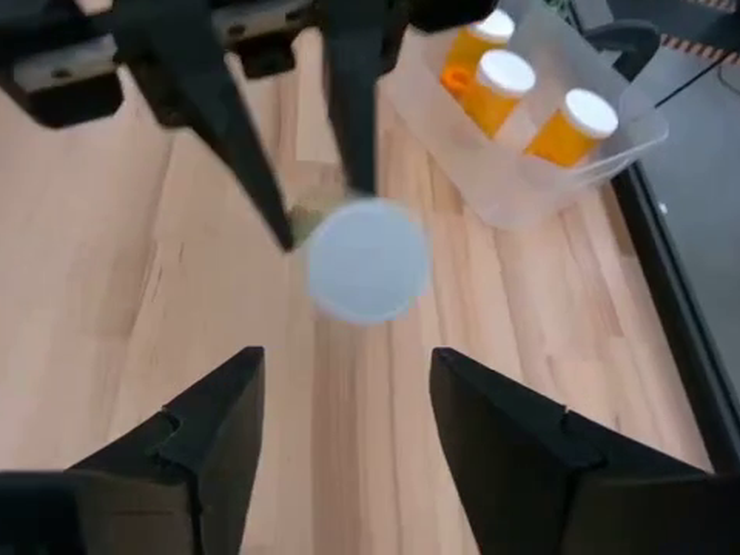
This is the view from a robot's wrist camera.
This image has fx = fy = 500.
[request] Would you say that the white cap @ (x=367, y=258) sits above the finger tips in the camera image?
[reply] Yes.
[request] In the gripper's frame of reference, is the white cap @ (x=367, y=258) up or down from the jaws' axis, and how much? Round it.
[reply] You'd move 2 centimeters up.
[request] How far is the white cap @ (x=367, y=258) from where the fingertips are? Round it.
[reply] 2 centimeters from the fingertips.
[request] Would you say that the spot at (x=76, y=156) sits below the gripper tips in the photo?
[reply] No.
